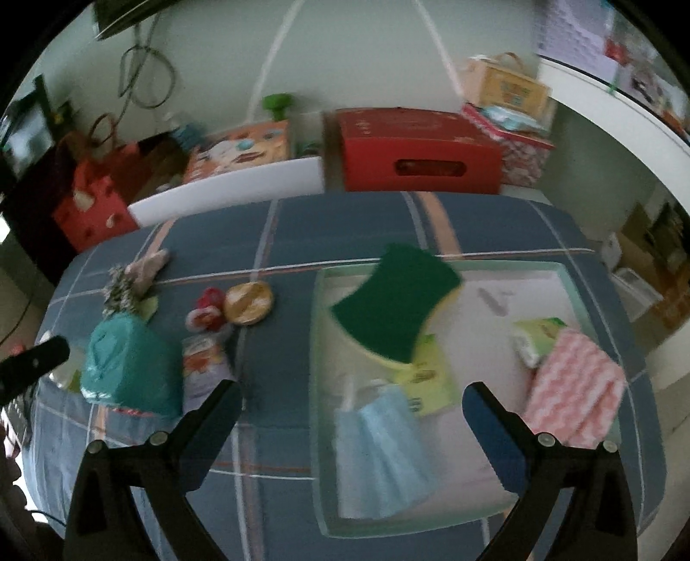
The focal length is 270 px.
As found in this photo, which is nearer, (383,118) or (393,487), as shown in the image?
(393,487)

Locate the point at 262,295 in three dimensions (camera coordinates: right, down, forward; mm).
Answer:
(-87, -9, 260)

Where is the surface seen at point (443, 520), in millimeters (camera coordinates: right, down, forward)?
(76, 172, 150)

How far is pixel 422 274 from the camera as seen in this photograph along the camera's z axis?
8.14 inches

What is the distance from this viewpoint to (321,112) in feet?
1.809

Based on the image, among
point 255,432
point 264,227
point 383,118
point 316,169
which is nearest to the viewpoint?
point 255,432

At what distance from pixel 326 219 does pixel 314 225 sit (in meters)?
0.020

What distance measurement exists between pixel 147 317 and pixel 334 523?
0.309 m

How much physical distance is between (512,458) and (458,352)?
0.178 metres

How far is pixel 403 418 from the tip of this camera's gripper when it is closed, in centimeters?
7.5

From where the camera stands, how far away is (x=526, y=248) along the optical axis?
11.92 inches

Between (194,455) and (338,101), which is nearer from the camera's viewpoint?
(194,455)

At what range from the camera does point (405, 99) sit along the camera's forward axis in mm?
526

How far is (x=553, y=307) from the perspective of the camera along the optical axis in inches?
9.79

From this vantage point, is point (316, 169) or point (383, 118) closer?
point (316, 169)

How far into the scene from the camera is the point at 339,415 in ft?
0.586

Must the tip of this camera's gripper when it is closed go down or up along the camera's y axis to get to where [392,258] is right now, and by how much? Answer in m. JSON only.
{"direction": "up", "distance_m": 0.075}

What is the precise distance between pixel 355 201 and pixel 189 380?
0.313 m

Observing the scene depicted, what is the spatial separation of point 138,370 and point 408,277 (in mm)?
233

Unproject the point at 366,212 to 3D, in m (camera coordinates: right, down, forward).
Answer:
(0.024, -0.126, 0.349)

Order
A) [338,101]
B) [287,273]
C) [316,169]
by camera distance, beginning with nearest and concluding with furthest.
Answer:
[287,273] → [316,169] → [338,101]

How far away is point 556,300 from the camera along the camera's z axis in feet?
0.826

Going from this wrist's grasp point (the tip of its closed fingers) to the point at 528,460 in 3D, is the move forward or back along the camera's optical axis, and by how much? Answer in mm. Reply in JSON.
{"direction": "back", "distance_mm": 76}

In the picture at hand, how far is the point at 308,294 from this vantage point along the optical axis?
27.5cm

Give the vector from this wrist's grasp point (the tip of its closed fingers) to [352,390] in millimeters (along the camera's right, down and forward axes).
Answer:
(2, 27, 60)

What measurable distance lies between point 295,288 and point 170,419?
0.195 m

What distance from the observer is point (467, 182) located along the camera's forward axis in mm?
459
